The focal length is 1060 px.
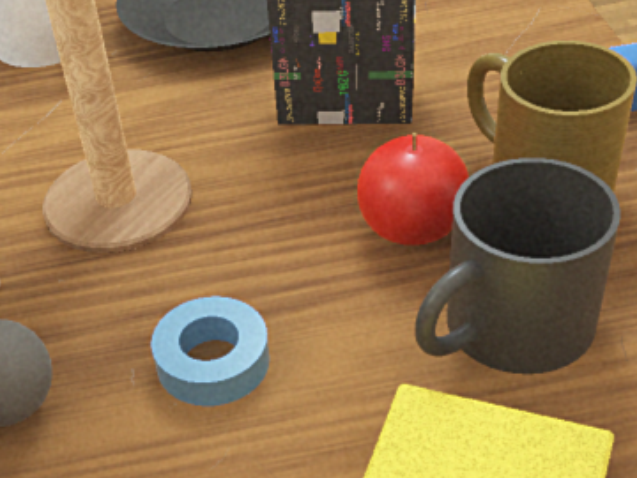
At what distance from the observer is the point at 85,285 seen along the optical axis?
614 millimetres

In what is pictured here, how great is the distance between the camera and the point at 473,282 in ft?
1.725

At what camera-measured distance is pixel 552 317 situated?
0.523 meters

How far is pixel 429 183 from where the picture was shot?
58.6 cm

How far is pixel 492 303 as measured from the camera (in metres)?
0.524

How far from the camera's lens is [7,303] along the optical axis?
23.86 inches

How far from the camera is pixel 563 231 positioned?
0.573 metres
